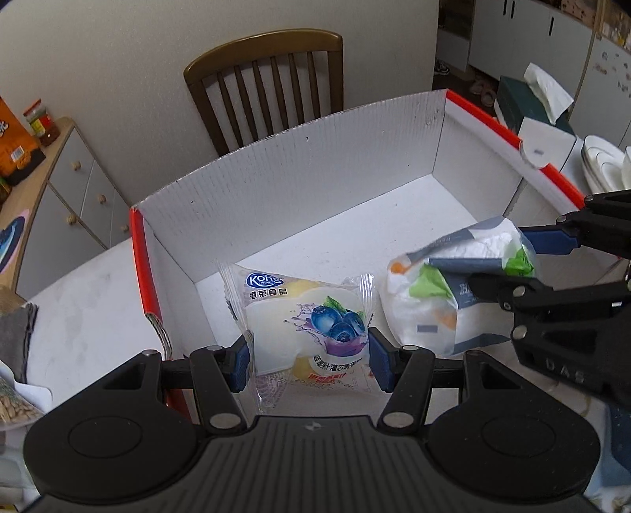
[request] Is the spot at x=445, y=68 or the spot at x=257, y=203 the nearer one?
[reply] spot at x=257, y=203
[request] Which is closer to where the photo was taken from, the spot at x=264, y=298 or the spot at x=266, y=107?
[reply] spot at x=264, y=298
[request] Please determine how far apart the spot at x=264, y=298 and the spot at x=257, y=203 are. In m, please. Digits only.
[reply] 0.112
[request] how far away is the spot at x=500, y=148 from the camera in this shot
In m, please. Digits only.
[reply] 0.192
